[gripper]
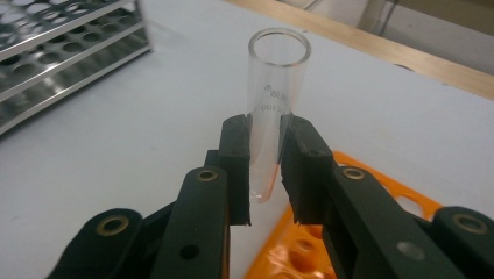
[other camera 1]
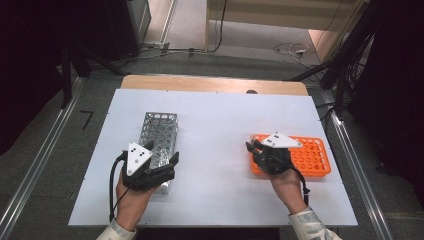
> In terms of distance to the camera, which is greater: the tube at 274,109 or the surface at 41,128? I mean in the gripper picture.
The surface at 41,128
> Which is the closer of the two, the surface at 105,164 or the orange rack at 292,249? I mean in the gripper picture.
The orange rack at 292,249
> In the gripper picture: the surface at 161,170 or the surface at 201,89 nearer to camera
The surface at 161,170
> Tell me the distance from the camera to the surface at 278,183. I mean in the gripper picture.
Roughly 223mm
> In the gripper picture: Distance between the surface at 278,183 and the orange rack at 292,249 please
Roughly 81mm
